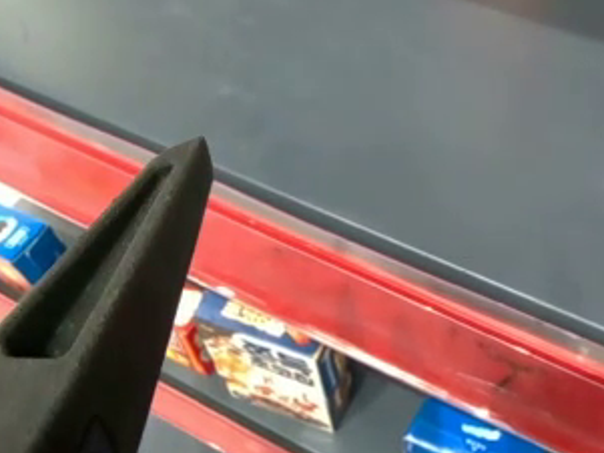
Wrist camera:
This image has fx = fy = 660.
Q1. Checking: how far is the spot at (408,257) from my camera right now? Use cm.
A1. Close to 21.6 cm.

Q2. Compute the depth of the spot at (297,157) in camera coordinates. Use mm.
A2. Maybe 245 mm.

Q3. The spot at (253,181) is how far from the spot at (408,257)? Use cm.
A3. Approximately 6.3 cm.

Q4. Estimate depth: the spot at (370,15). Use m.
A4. About 0.286 m from the camera.

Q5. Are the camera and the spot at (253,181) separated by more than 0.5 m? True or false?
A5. False

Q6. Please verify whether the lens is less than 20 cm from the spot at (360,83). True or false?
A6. False

